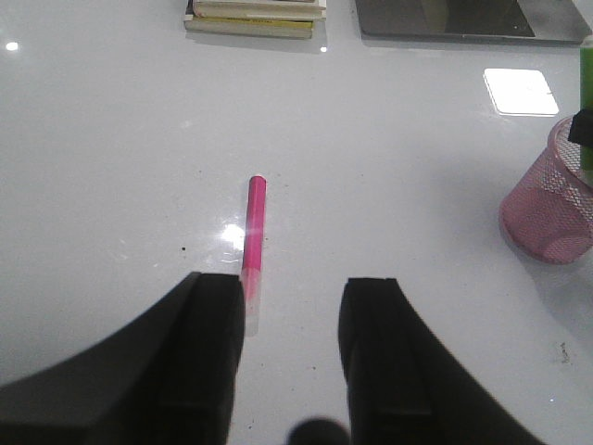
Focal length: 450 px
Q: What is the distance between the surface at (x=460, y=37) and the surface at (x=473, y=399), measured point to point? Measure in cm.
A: 57.3 cm
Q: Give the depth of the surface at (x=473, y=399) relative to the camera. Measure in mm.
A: 75 mm
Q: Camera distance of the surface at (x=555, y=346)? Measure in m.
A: 0.354 m
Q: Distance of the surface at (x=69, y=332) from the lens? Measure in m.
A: 0.333 m
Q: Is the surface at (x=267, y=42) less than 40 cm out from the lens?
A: No
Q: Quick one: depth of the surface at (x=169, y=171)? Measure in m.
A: 0.424 m
